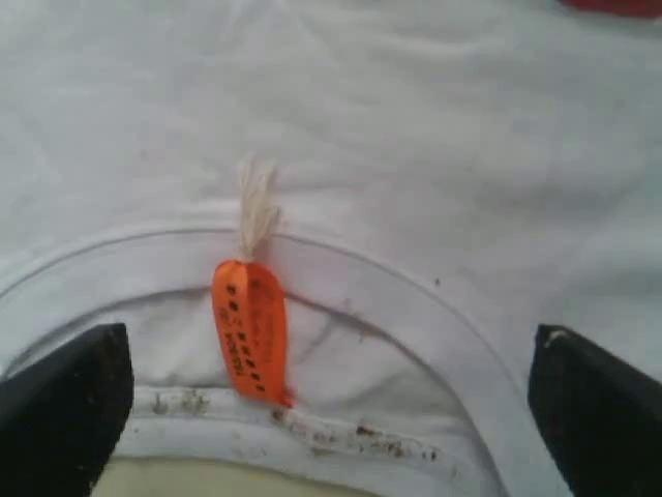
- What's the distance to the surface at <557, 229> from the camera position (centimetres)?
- 14.9 centimeters.
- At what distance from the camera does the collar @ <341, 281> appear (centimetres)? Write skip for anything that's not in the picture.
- I'd estimate 15.2 centimeters.
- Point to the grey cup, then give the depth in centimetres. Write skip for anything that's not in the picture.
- skip
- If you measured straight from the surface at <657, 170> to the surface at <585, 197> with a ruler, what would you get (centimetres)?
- Around 2.1 centimeters, point to point.
